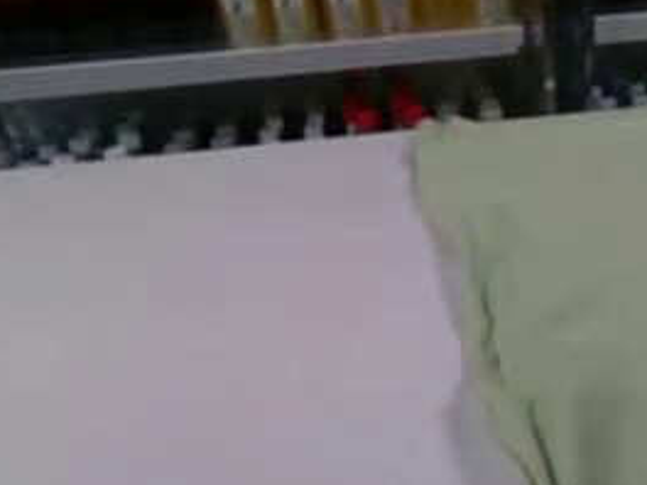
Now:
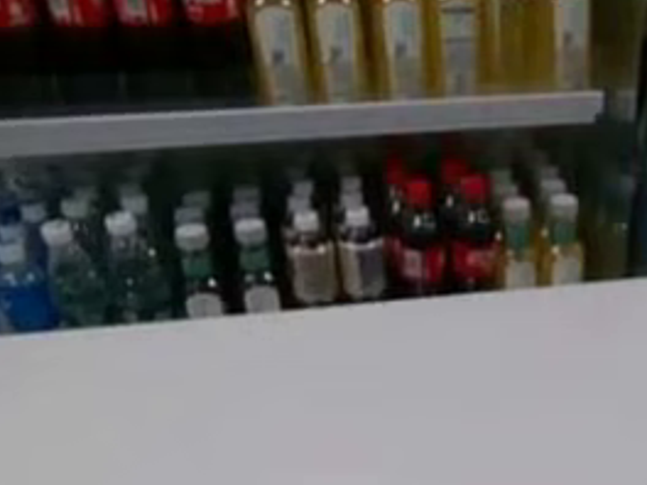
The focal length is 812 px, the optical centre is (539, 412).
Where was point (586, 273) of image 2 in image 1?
hidden
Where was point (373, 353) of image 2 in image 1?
[216, 177]
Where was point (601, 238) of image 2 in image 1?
hidden
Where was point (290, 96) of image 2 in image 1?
[251, 40]
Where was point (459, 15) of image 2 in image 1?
out of view
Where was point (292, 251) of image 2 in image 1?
hidden
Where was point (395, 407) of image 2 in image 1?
[218, 202]
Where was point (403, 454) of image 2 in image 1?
[212, 222]
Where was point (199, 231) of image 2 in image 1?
hidden
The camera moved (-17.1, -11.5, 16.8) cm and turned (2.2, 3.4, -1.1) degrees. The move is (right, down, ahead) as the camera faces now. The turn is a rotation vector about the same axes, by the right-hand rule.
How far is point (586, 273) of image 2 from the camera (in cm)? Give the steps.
Same point in image 1: hidden, so can't triangulate
Estimated depth ≈ 122.6 cm
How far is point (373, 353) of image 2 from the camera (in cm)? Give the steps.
Same point in image 1: (216, 177)
Lens distortion: small
Corrected for the turn = (216, 177) rotated by (-2.2, -3.4, 1.1) degrees = (167, 198)
Parallax in x = 167 - 373 = -206 px
Pixels from centre = 167 - 539 = -372 px
Depth = (focal length × move right - pixels from centre × move ahead) / parallax = (812 × (-17.1) - (-372) × 16.8) / (-206) = (-13885.2 - (-6249.6)) / (-206) = -7635.6 / (-206) = 37.1 cm
